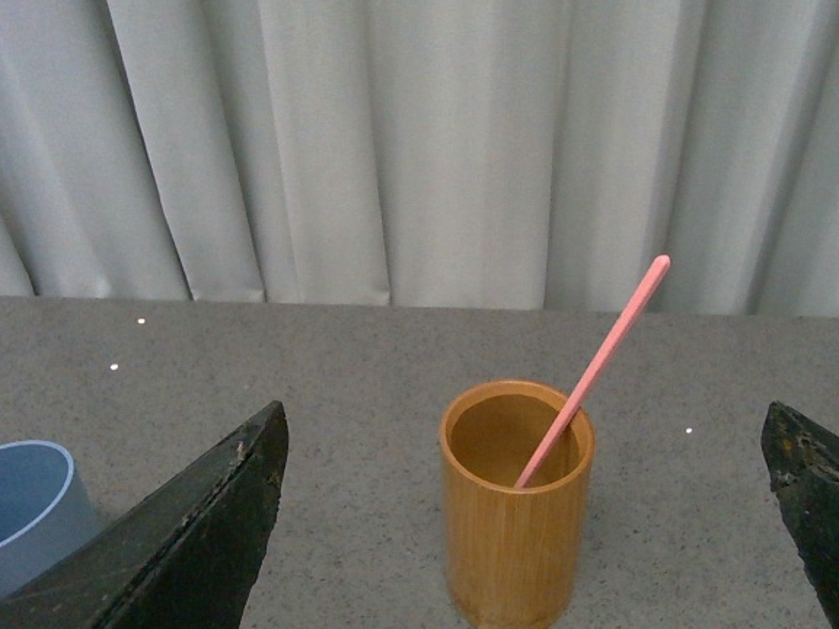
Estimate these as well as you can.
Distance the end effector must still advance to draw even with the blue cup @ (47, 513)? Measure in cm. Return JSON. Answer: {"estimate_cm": 11.5}
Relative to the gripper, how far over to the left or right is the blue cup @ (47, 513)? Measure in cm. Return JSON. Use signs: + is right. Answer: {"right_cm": -21.8}
